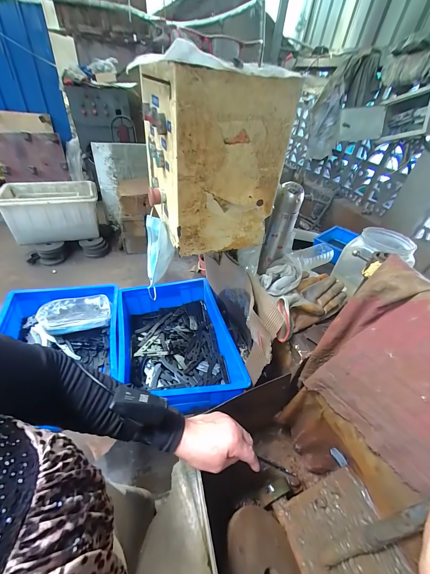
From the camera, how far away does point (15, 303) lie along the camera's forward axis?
2.386 feet

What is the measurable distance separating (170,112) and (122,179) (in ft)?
6.338

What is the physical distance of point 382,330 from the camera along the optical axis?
0.373m

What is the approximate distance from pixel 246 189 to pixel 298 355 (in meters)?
0.354

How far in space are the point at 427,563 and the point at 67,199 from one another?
91.09 inches

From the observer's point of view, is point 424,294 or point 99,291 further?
point 99,291

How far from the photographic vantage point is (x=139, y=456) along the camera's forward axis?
1.079 metres

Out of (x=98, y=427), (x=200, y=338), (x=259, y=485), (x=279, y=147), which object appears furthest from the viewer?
(x=200, y=338)

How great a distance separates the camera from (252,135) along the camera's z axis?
39.0 centimetres

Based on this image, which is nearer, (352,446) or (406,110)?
(352,446)

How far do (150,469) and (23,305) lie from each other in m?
0.855

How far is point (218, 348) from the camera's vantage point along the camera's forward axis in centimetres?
75.4

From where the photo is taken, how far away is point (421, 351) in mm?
336

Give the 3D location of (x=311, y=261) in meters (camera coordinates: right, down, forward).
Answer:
(0.272, -0.073, 0.689)

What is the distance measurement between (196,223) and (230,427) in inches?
13.63

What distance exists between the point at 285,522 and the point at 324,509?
0.305ft

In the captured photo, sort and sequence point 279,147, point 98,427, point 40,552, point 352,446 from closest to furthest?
point 40,552 < point 98,427 < point 352,446 < point 279,147

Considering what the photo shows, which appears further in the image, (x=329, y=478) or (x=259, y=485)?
(x=259, y=485)

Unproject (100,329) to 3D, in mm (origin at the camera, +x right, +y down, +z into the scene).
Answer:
(-356, 131, 759)

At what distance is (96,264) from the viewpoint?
7.054 ft

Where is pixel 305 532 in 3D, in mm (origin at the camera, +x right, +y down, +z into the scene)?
(154, 417, 415)

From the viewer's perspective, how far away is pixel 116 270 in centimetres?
220.2

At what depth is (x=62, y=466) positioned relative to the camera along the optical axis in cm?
20.0
